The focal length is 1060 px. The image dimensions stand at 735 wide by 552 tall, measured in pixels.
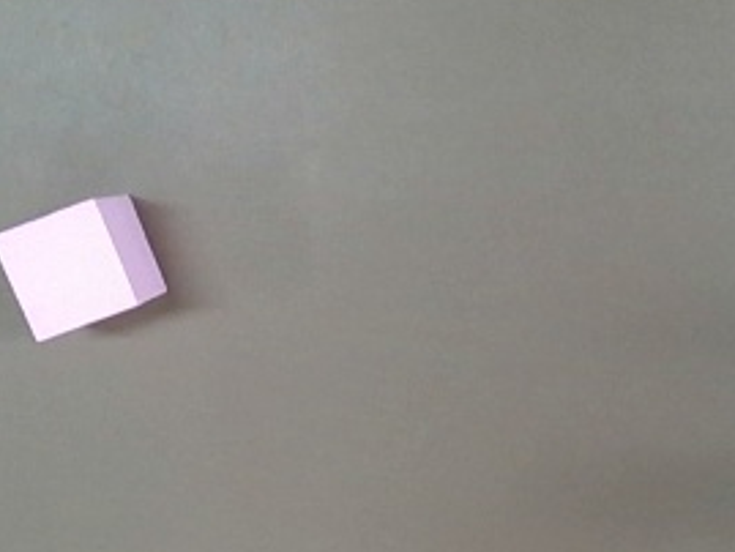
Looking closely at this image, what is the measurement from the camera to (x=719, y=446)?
60.8 centimetres

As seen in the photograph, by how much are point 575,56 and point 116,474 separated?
0.36 m

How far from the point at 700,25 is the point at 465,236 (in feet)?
0.56

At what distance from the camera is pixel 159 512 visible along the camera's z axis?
646 millimetres

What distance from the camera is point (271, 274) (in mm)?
625

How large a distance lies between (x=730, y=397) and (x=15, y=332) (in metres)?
0.42

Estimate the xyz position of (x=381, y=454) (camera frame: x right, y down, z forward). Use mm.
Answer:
(8, 107, 629)

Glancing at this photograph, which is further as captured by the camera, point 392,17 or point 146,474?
point 146,474

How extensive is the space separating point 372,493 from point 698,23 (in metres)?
0.33

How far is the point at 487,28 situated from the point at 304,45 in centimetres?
10.2

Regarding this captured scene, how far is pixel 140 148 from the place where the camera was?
0.62m

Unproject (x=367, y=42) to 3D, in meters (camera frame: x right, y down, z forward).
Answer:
(0.001, -0.127, 0.606)

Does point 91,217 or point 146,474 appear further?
point 146,474

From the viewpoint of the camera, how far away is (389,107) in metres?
0.61

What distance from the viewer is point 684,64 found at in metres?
0.59

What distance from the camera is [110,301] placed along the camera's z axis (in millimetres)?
572

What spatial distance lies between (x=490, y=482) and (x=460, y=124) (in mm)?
209

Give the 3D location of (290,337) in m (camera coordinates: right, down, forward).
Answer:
(-0.044, 0.037, 0.627)

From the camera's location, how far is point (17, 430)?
0.65 m

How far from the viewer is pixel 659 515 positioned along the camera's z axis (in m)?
0.62

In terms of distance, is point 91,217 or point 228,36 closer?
point 91,217
